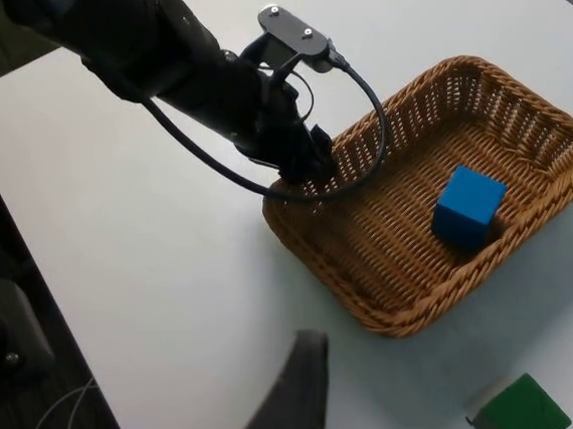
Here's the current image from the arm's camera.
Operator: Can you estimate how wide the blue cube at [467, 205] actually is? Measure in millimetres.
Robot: 50 mm
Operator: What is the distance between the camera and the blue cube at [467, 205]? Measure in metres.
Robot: 0.56 m
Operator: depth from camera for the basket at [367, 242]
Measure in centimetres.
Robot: 61 cm
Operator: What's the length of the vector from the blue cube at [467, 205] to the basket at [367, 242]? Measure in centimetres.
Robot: 11 cm
